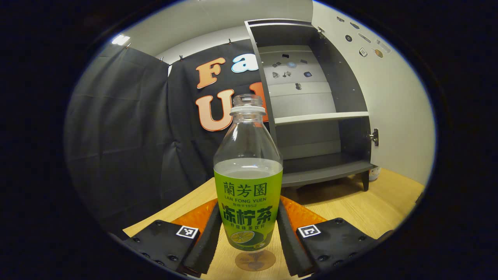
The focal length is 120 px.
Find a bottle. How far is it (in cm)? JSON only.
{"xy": [248, 160], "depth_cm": 9.3}
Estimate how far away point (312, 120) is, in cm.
30.8
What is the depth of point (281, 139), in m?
0.567
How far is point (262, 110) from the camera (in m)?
0.111
